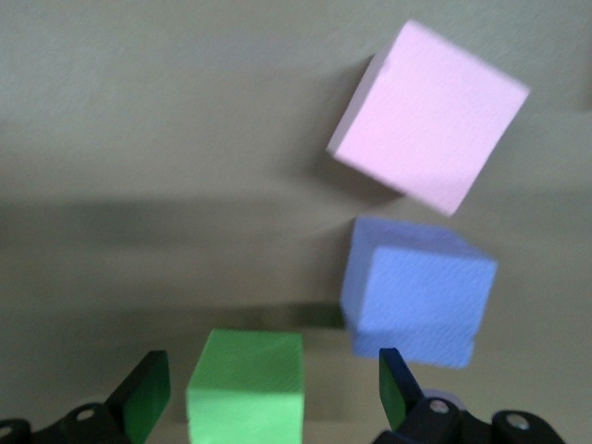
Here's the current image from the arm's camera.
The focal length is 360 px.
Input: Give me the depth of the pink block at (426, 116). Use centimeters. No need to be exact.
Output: 15 cm
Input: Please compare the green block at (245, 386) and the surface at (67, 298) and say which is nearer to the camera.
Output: the green block at (245, 386)
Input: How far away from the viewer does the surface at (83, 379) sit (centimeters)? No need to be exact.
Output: 24 cm
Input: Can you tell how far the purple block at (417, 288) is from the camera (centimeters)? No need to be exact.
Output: 17 cm
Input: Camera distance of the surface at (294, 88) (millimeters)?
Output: 202 mm
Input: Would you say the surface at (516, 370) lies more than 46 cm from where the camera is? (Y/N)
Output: N
